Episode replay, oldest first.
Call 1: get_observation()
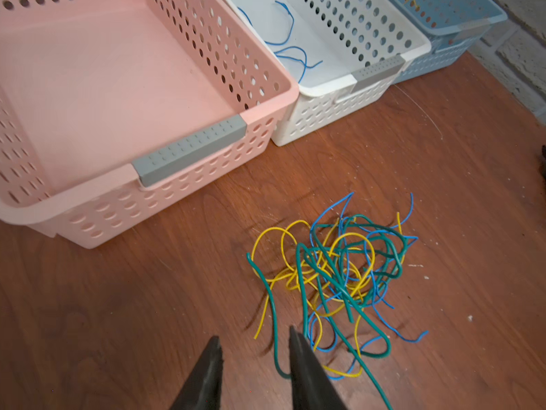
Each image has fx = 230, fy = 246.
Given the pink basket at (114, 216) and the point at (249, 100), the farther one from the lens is the point at (249, 100).
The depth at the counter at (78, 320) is 16.1 centimetres.
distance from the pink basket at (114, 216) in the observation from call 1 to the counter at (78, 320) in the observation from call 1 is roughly 7.9 centimetres
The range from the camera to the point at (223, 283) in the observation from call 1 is 19.7 centimetres.
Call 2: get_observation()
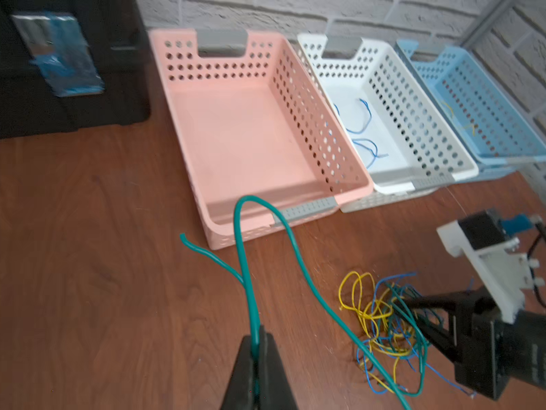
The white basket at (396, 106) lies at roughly 46.9 centimetres from the camera.
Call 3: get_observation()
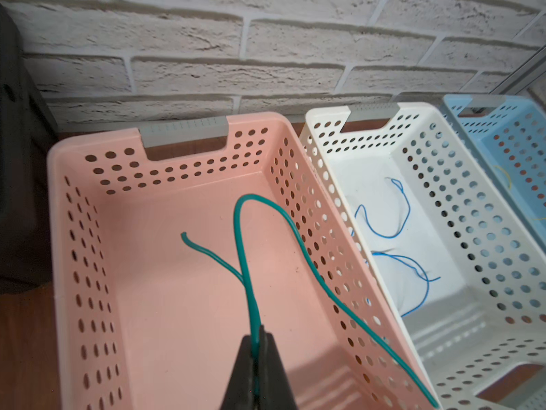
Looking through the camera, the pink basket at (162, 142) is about 20.3 centimetres away.
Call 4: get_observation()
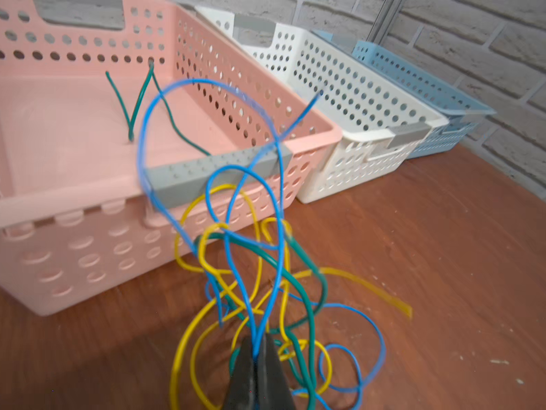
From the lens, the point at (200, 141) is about 24.9 centimetres away.
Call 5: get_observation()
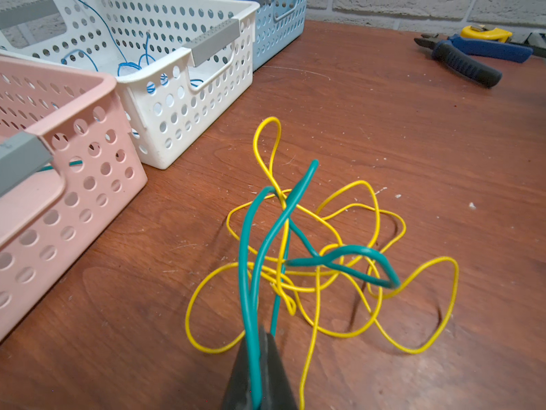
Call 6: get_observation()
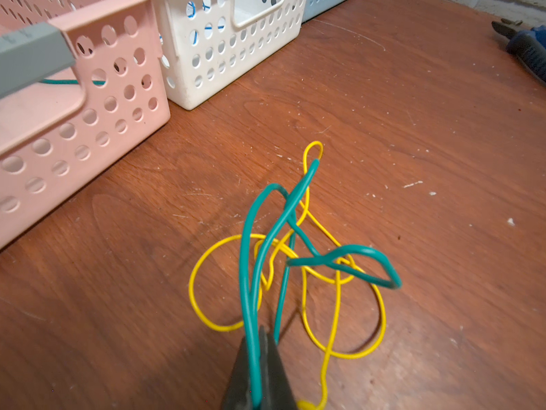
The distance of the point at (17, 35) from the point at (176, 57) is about 8.9 centimetres.
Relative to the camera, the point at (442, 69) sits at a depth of 29.1 centimetres.
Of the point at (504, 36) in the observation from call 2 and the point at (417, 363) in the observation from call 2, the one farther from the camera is the point at (504, 36) in the observation from call 2.
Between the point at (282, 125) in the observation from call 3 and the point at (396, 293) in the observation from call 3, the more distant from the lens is the point at (396, 293) in the observation from call 3.
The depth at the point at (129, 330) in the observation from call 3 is 19.3 centimetres.
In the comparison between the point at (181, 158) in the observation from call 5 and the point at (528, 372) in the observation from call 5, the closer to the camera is the point at (528, 372) in the observation from call 5.
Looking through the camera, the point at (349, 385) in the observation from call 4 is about 14.1 centimetres away.
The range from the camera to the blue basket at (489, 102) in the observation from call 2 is 52.6 centimetres.
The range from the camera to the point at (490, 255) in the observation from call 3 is 29.0 centimetres.
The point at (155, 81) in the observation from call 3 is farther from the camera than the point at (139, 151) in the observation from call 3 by 7.9 centimetres.
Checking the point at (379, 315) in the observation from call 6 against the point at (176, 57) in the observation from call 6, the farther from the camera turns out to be the point at (176, 57) in the observation from call 6.
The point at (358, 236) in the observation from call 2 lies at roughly 35.5 centimetres from the camera.
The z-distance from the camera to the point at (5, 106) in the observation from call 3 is 14.1 centimetres.
